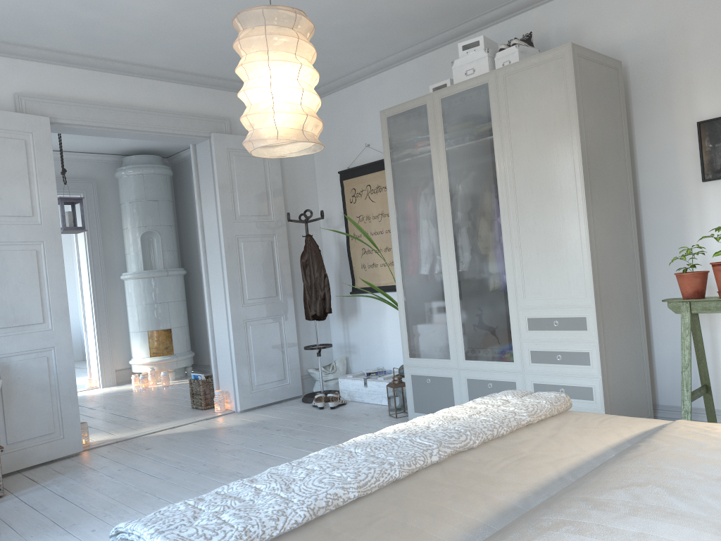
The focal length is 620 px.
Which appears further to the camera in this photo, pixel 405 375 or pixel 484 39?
pixel 405 375

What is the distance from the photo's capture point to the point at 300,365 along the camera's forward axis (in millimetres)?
5774

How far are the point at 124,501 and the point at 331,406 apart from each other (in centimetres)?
204

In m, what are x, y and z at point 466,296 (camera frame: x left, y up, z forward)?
(-1.15, -0.16, 6.77)

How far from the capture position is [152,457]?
13.4ft

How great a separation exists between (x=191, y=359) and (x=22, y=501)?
430 cm

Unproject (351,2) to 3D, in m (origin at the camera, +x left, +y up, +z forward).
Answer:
(0.06, 1.81, 4.04)

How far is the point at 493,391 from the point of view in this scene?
12.6 ft

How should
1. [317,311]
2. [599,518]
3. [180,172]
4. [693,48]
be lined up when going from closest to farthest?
[599,518] → [693,48] → [317,311] → [180,172]

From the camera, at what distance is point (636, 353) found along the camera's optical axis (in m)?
3.64

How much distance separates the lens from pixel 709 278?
3.59m

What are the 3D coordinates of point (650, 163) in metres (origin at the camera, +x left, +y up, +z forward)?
(-1.76, 0.72, 3.77)

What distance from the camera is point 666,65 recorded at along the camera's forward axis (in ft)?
12.0

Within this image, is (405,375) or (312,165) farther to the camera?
(312,165)

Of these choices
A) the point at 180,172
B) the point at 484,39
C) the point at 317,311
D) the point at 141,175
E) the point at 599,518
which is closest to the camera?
the point at 599,518

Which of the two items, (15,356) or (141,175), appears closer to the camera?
(15,356)

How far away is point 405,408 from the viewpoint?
14.9ft

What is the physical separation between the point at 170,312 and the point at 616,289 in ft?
17.9

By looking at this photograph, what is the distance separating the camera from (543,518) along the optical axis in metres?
1.11

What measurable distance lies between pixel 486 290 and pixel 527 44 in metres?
3.20

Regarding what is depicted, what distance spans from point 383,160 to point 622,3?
2.16 m

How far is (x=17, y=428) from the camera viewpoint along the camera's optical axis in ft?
13.2

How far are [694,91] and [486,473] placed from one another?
3047 mm
